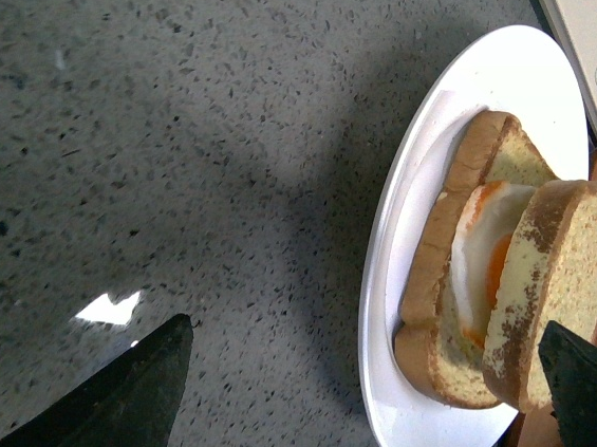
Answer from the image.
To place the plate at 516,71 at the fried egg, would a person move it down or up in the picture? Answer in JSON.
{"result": "down"}
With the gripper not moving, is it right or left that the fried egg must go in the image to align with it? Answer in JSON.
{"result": "left"}
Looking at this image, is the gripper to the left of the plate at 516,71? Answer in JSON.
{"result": true}
